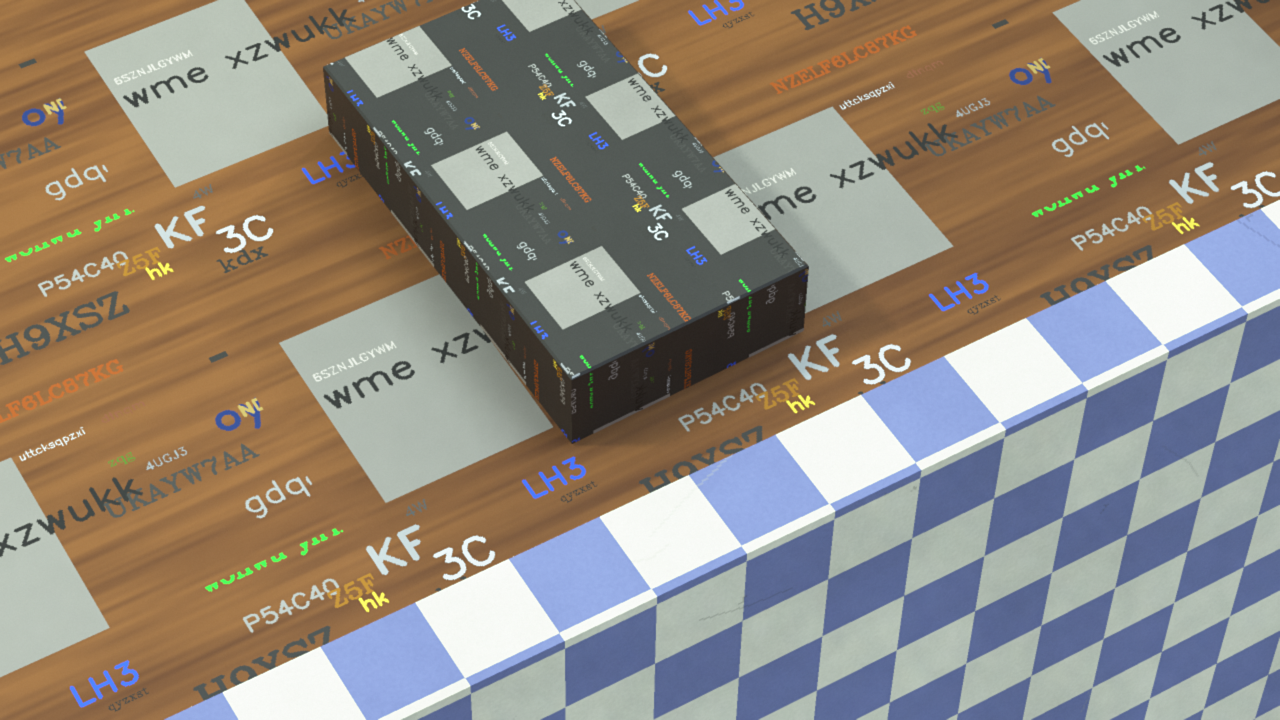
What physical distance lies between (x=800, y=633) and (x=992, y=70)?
0.614 metres

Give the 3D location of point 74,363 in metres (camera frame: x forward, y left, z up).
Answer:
(1.064, 0.195, -0.001)

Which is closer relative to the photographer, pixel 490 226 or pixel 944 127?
pixel 490 226

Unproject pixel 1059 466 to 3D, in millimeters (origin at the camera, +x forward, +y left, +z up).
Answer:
(584, -79, -20)

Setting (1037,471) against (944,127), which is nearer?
(1037,471)

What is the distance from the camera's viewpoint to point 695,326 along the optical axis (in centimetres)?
103.6

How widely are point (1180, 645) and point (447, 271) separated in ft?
1.507

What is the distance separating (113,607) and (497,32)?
26.0 cm

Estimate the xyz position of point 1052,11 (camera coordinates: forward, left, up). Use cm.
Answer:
(118.0, -15.8, 13.3)

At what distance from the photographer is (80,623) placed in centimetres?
99.5

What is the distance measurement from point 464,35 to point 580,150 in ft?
0.233

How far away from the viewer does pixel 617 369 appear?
1.028m

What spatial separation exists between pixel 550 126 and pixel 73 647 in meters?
0.251

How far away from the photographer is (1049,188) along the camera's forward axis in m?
1.122

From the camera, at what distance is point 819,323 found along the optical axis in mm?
1080

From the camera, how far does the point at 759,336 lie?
3.487 ft

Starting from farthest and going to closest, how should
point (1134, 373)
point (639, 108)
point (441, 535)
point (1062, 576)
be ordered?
point (639, 108) → point (441, 535) → point (1062, 576) → point (1134, 373)

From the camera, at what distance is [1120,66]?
1.162 meters

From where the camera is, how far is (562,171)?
1075mm

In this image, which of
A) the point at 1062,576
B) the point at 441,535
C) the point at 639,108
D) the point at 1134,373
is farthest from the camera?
the point at 639,108

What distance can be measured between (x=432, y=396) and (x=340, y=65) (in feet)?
0.438

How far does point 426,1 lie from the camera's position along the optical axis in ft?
3.870

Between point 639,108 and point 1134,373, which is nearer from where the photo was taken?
point 1134,373
